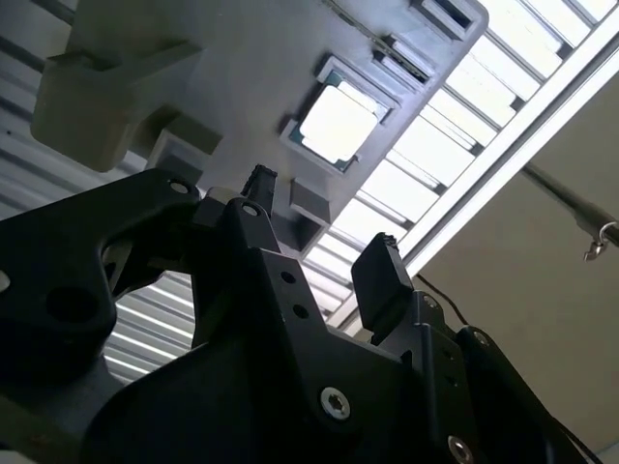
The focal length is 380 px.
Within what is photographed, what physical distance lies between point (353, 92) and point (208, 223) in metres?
0.178

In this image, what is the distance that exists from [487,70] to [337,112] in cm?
10.9

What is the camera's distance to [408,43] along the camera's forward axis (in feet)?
0.792

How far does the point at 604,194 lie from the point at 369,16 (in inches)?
53.59

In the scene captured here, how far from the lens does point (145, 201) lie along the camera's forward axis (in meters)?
0.093

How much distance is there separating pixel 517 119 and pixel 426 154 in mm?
69

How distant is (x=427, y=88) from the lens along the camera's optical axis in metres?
0.235

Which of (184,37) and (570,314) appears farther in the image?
(570,314)

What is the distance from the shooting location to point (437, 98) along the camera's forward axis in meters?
0.268

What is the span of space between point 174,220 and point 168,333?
32.4 centimetres

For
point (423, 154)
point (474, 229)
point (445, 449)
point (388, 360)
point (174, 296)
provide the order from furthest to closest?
point (474, 229), point (174, 296), point (423, 154), point (388, 360), point (445, 449)

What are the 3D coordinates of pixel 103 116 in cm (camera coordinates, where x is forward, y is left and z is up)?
(12.9, 7.0, 3.9)

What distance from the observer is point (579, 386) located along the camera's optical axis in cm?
176.1

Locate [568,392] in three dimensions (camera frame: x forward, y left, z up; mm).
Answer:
(1790, -1228, -766)

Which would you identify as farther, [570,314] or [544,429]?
[570,314]

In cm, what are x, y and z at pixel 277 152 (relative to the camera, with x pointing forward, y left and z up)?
(28.0, 2.3, 5.8)

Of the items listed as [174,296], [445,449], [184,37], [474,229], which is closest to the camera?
[445,449]

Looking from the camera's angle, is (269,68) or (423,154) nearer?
(269,68)

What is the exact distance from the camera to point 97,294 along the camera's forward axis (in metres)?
0.065

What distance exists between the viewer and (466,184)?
0.303 metres

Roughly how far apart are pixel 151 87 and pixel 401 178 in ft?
0.641

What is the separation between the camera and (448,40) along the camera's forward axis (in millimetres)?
239

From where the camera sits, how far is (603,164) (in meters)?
1.177
